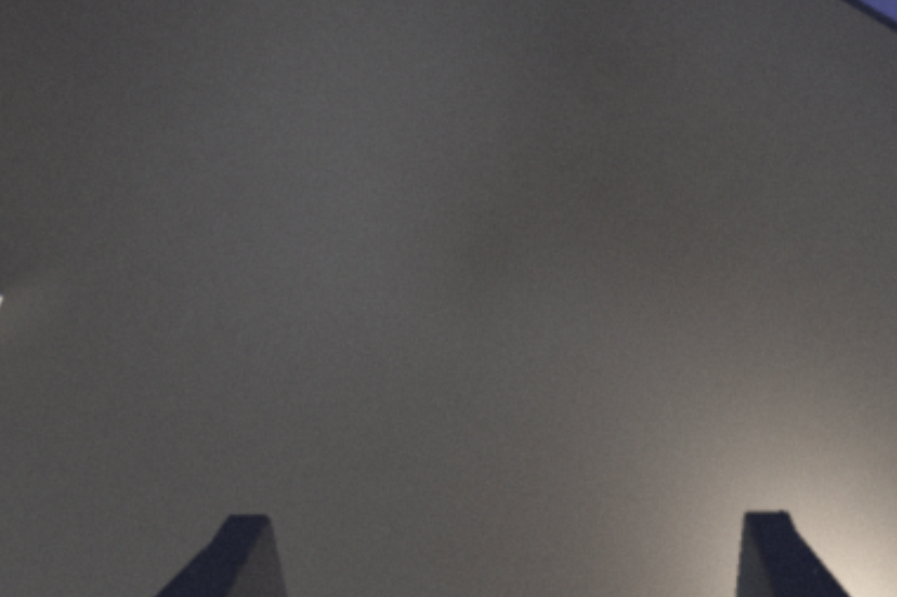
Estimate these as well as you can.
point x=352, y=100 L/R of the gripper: Left.
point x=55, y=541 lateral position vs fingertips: Left by 5.1 in.
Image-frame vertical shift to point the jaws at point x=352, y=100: Up.
